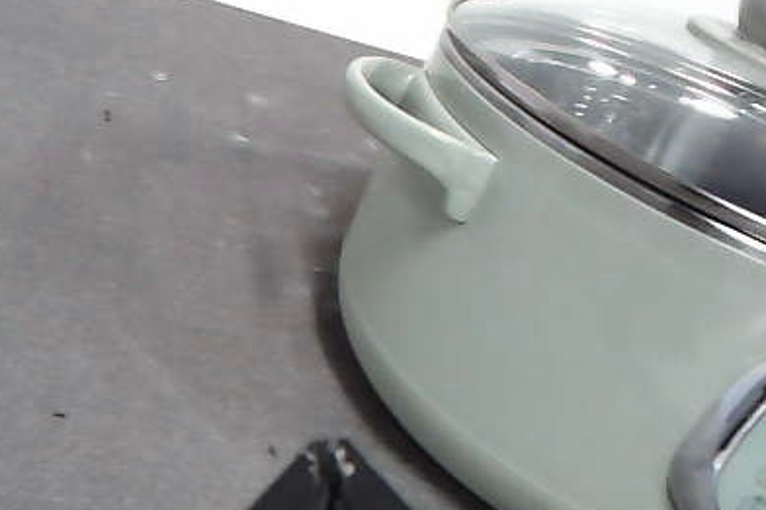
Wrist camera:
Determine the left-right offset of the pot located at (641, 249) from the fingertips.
Right by 0.089 m
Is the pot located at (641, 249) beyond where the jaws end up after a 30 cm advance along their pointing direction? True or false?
False
